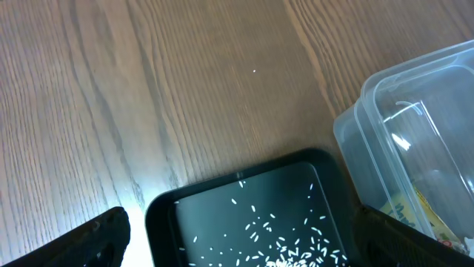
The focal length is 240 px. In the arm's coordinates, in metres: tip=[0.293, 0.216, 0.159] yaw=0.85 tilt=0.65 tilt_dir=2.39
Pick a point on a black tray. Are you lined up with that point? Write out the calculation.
Black tray: at (195, 211)
Spot straight below the gripper: (233, 196)
Error right in the image ≈ -0.041 m
Error up in the image ≈ -0.016 m
Image right, in the arm's axes = (cos(yaw), sin(yaw)) = (cos(0.85), sin(0.85)) = (0.660, 0.751)
Image up, in the arm's axes = (-sin(yaw), cos(yaw)) = (-0.751, 0.660)
Move = error right × image right + error up × image up = -0.041 × (0.660, 0.751) + (-0.016) × (-0.751, 0.660) = (-0.015, -0.041) m
Goal = tip + move = (0.293, 0.216) + (-0.015, -0.041) = (0.278, 0.175) m
Distance to move = √((-0.015)² + (-0.041)²) = 0.044 m
Lined up (within 0.02 m)? 0.044 ≥ 0.02, so no
